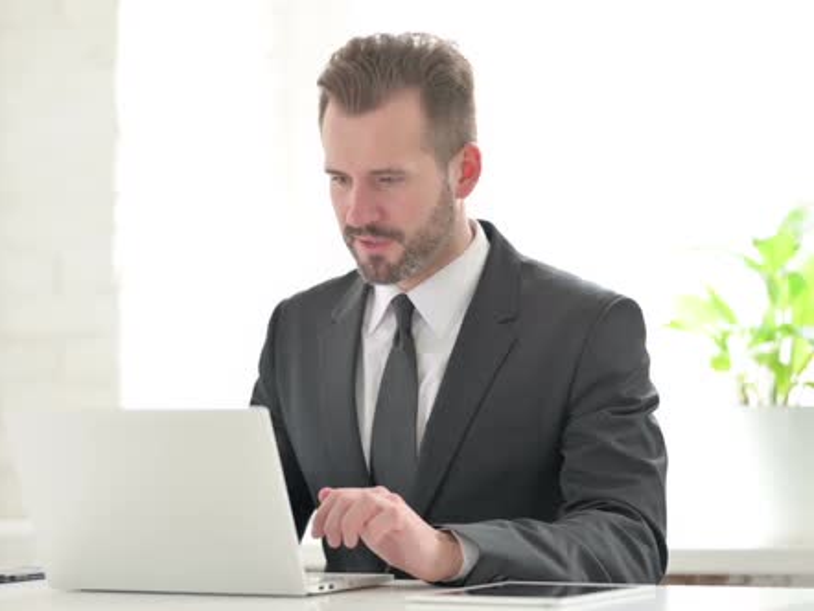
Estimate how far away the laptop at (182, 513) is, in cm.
272.9
